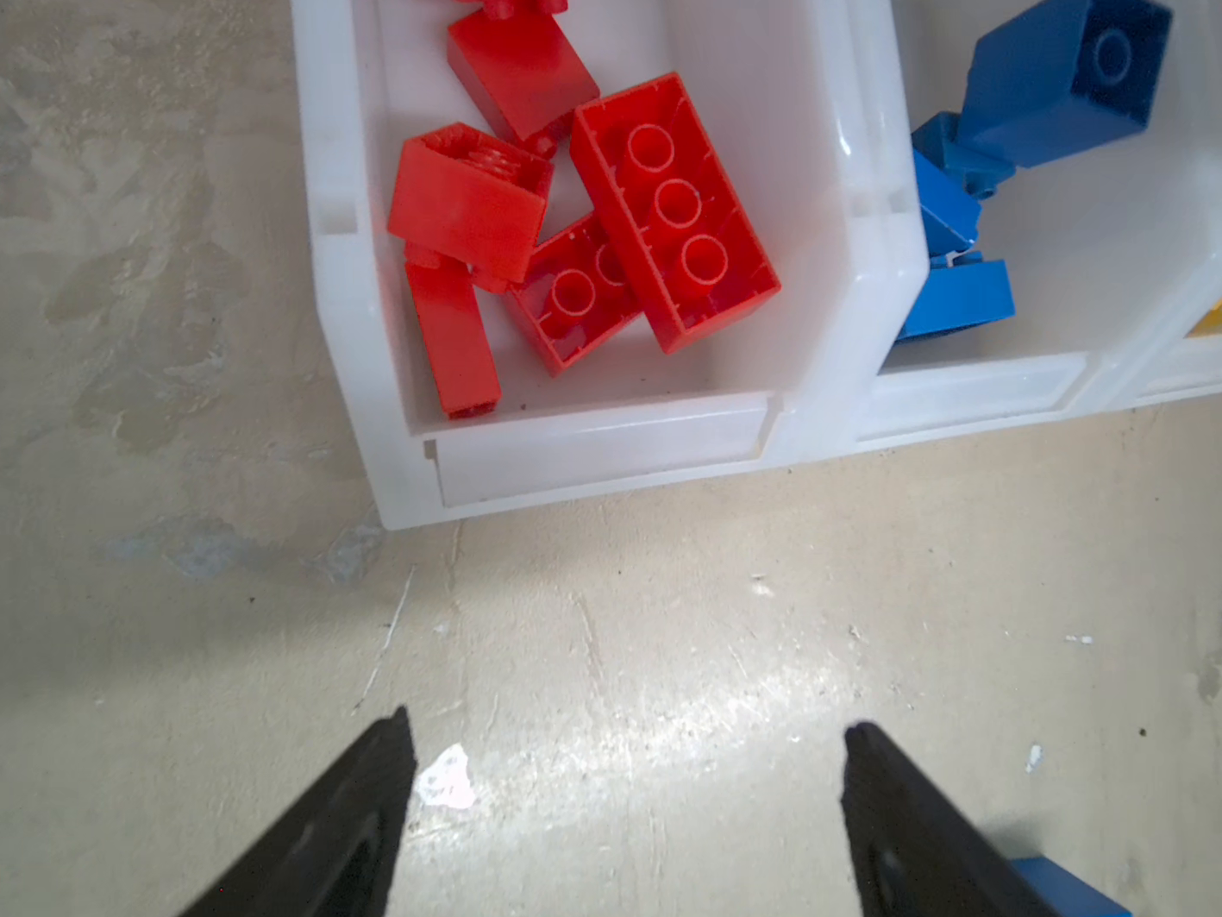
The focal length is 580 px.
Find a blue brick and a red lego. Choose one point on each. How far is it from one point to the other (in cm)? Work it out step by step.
Blue brick: at (1063, 71), depth ≈ 16.5 cm
Red lego: at (654, 179), depth ≈ 15.7 cm
Gap across the image ≈ 12.2 cm
Depth gap = 16.5 − 15.7 = 0.8 cm
Straight-line distance = √(gap across the image² + depth gap²) = √(12.2² + 0.8²) = 12.2 cm
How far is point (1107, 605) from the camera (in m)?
0.24
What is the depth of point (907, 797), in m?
0.07
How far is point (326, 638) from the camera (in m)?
0.17
